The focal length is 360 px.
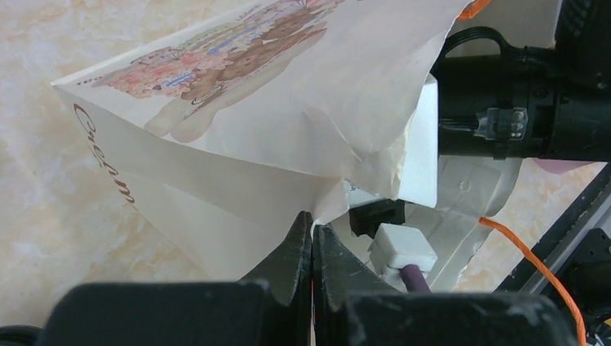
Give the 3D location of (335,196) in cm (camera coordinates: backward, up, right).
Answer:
(-13.1, -0.9, 1.1)

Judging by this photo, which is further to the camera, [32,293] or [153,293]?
[32,293]

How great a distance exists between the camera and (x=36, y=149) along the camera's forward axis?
1.062 feet

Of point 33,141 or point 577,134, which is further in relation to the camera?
point 33,141

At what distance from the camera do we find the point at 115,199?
330 millimetres

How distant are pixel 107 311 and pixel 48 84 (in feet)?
1.313

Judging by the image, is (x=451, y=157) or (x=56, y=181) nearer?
(x=451, y=157)

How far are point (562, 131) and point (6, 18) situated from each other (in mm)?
476

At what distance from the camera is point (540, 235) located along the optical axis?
473mm

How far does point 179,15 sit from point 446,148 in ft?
1.174

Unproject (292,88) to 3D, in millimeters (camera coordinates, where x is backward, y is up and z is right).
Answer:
(-141, 34, -5)

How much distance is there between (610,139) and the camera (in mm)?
157

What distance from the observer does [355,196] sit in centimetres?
13.6

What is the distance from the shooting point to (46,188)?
31.6 cm

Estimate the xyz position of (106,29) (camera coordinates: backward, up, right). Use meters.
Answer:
(-0.381, 0.153, -0.212)

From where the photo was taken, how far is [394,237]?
5.04 inches

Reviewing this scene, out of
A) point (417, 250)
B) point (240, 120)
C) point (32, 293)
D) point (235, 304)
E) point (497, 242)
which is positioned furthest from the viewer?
point (497, 242)

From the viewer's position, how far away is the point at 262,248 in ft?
0.573

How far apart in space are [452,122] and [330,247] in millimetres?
112

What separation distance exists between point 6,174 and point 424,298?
388 mm

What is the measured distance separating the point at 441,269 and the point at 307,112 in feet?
0.441

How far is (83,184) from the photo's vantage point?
0.326 m

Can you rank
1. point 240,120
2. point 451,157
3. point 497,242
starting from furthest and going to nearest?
point 497,242
point 451,157
point 240,120
